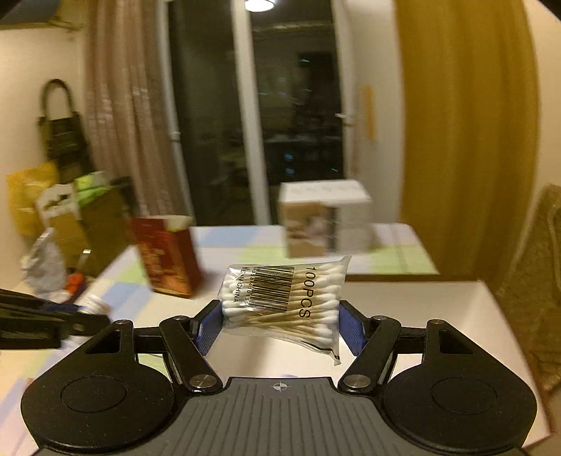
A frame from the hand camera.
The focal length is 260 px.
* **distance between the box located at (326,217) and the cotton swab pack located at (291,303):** 16.2 in
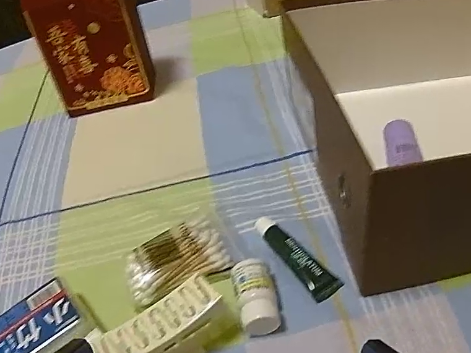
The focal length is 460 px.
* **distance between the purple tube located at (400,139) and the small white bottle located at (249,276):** 7.1 in
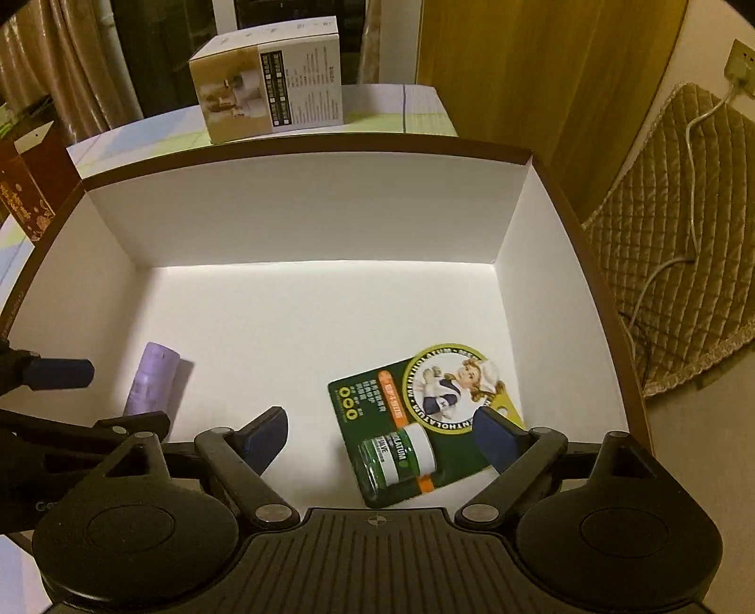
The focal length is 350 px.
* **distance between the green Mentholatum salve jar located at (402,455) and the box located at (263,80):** 16.4 in
